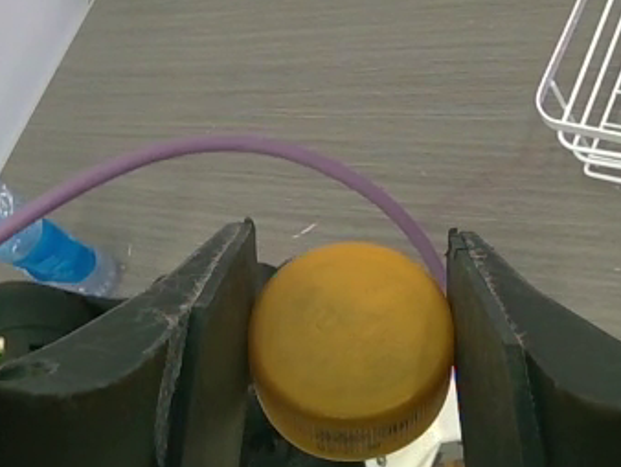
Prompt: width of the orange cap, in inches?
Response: 1.4

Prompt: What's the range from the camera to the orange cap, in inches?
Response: 5.0

